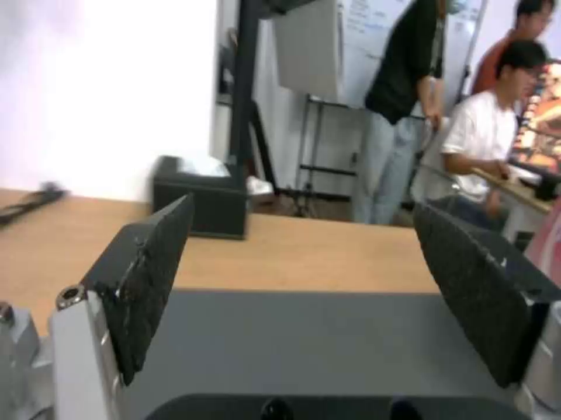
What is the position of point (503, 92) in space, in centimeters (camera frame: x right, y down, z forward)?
(141.5, -56.3, 178.9)

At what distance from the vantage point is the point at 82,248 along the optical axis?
20.01 inches

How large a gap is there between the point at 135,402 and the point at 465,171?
2018mm

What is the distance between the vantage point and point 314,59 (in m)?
1.655

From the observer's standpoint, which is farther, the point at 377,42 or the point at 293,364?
the point at 377,42

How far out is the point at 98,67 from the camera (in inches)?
22.88

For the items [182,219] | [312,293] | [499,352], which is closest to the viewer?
[499,352]

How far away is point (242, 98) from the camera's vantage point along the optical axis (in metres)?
0.782

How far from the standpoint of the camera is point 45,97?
0.580m

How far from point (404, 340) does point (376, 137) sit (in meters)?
1.772

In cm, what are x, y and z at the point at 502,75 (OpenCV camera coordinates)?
(140.2, -63.9, 177.8)

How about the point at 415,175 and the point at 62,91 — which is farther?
the point at 415,175

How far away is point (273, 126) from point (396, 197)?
129.8cm

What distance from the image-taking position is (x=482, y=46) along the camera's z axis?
279.0 centimetres

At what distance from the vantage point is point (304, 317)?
47.2 centimetres

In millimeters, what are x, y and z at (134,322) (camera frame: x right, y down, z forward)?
(-44, 25, 84)

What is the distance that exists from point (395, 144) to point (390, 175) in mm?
185

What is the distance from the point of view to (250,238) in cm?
64.0

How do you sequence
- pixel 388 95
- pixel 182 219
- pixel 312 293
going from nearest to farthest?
pixel 182 219 < pixel 312 293 < pixel 388 95

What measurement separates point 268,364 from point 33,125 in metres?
0.619

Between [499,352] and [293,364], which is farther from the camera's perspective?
[293,364]

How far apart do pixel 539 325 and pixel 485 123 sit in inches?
85.14

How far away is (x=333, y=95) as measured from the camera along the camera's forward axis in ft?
5.513
